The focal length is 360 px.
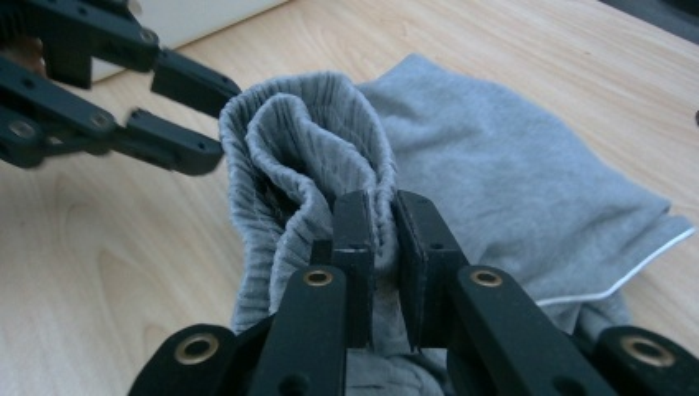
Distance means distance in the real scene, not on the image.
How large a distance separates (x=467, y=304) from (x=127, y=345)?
184 millimetres

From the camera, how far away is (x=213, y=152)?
5.85 inches

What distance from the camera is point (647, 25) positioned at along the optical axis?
329mm

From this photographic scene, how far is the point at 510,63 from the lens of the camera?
29.8cm

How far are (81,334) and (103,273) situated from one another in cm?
3.3

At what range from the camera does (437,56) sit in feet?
0.988

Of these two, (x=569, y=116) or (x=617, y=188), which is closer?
(x=617, y=188)

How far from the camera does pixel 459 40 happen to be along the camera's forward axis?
31.4 cm

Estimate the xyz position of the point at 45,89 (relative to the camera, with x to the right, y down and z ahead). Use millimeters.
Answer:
(-107, -38, 126)

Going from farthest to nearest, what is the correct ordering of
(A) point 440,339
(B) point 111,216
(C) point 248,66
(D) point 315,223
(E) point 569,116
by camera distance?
(C) point 248,66 > (E) point 569,116 > (B) point 111,216 > (D) point 315,223 > (A) point 440,339

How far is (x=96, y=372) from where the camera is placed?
0.172 m

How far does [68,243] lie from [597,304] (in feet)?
0.951

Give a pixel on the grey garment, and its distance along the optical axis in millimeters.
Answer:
(493, 174), 198 millimeters

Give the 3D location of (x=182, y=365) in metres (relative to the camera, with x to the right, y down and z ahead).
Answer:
(-0.024, 0.024, 0.052)

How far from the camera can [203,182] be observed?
23.2 cm

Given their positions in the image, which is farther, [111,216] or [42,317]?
[111,216]

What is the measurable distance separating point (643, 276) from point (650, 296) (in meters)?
0.011

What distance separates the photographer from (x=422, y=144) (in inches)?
8.31
